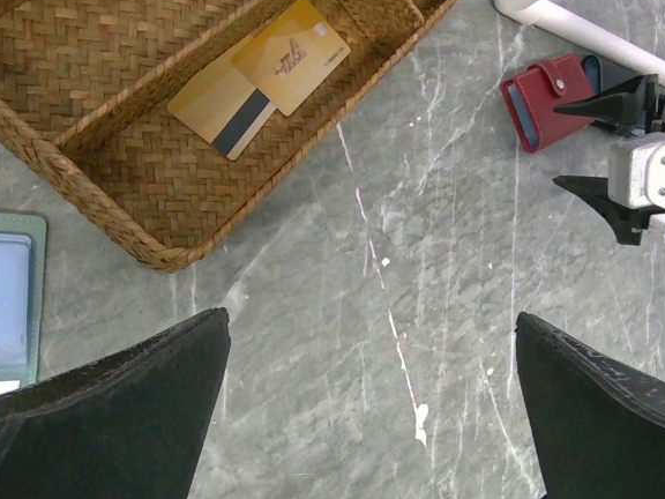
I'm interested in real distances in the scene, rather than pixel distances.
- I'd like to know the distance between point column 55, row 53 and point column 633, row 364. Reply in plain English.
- Around 59.1 cm, point to point.
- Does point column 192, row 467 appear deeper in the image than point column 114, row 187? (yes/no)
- no
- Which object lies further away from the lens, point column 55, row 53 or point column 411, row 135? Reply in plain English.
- Point column 411, row 135 is the more distant one.
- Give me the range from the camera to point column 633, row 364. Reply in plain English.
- Its depth is about 51.8 cm.
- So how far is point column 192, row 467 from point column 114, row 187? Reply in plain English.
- 23.6 cm or so.
